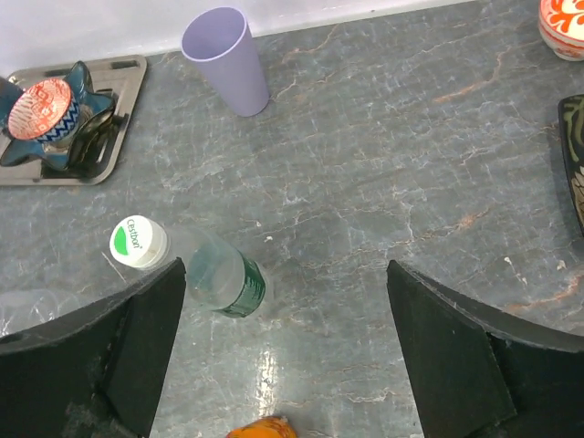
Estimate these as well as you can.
In top-left-origin pixel coordinates, is the y of the orange bottle located at <270, 426> minus the y of the lilac cup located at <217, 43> negative or positive?
a: positive
b: negative
a
Suppose the robot is aiming for the orange bottle located at <270, 426> but is positioned above the small white-and-green plastic cap located at <139, 241> by mistake. To fix this, should it move left or right?
a: right
b: left
a
If a printed copy of the photo were rotated by 180 degrees once, where would the small white-and-green plastic cap located at <139, 241> be, right or left?
a: right
b: left
a
